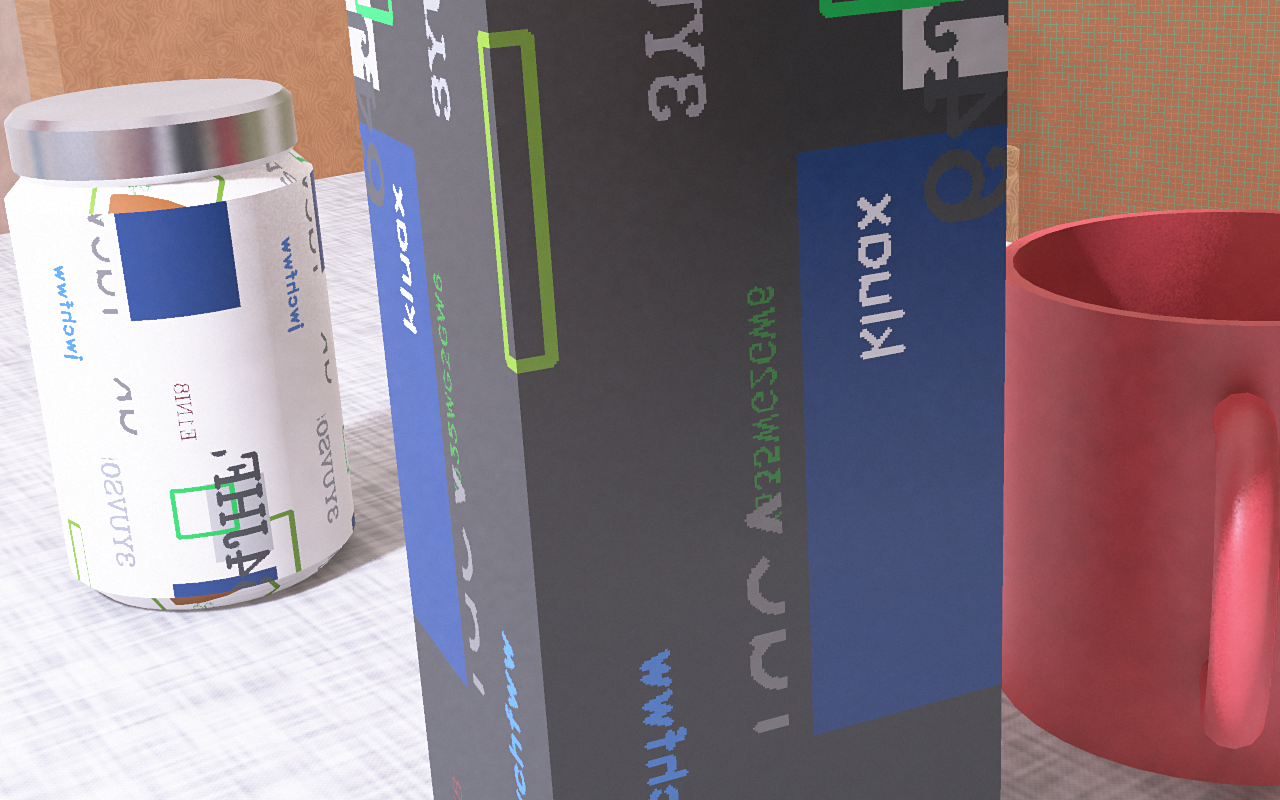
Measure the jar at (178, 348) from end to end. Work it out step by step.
True size ≈ 12.9 cm
Edges: (146, 83), (211, 606)
Size in pixels = √((211 - 146)² + (606 - 83)²) = 527 px
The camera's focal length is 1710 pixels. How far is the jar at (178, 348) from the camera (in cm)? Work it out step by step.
Depth = focal length × true size / size in pixels = 1710 × 12.9 / 527 = 41.9 cm
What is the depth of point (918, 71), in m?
0.223
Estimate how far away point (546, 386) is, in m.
0.215
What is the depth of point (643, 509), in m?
0.225
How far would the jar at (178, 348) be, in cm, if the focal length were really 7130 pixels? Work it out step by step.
Depth = focal length × true size / size in pixels = 7130 × 12.9 / 527 = 174.5 cm
